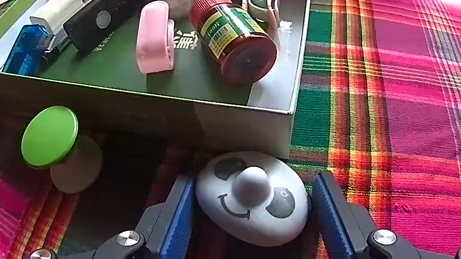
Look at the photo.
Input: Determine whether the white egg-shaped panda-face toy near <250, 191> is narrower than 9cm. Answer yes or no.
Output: yes
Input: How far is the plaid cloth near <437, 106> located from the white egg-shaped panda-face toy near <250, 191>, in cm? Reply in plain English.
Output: The real-world distance between the plaid cloth near <437, 106> and the white egg-shaped panda-face toy near <250, 191> is approximately 12.0cm.
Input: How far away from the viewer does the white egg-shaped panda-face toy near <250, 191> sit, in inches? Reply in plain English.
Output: From where the picture was taken, the white egg-shaped panda-face toy near <250, 191> is about 4.0in away.
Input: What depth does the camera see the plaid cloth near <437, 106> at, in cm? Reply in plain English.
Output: Seen from the camera, the plaid cloth near <437, 106> lies at a depth of 15.0cm.
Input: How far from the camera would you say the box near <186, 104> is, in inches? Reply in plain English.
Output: Seen from the camera, the box near <186, 104> lies at a depth of 4.6in.
